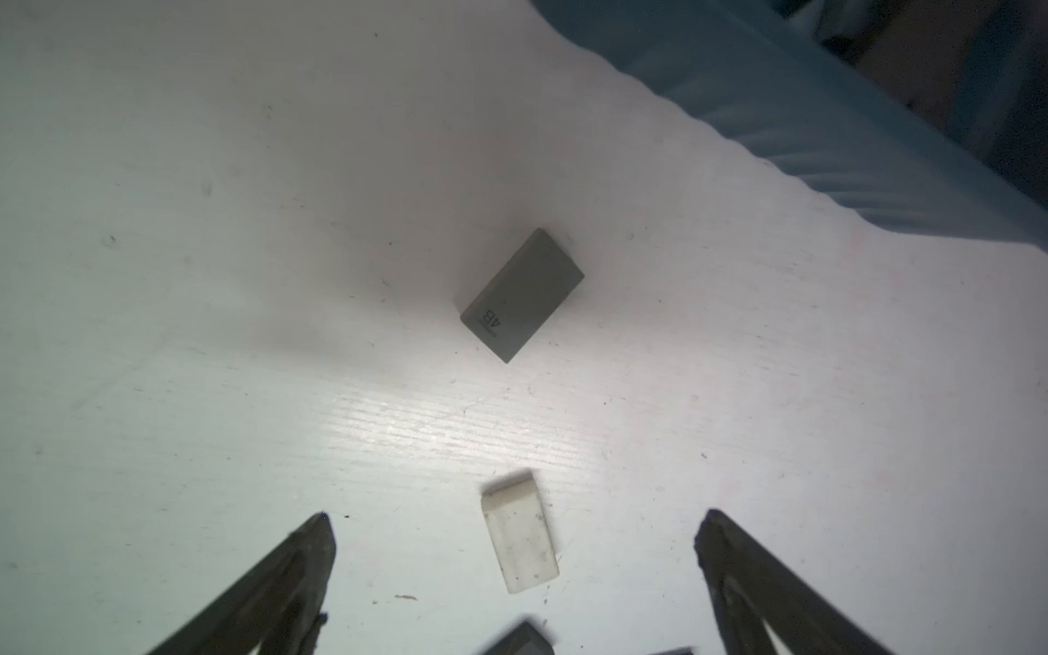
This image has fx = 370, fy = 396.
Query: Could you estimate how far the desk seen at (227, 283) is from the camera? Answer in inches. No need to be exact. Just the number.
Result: 5
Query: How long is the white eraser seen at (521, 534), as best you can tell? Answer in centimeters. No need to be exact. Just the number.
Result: 5
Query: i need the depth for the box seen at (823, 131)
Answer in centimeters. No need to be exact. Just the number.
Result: 10
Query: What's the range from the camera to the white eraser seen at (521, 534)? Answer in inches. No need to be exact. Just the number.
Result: 6
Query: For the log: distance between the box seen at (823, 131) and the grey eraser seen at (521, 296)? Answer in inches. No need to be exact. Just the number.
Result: 4
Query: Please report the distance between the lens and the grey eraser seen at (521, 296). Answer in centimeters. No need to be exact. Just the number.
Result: 14
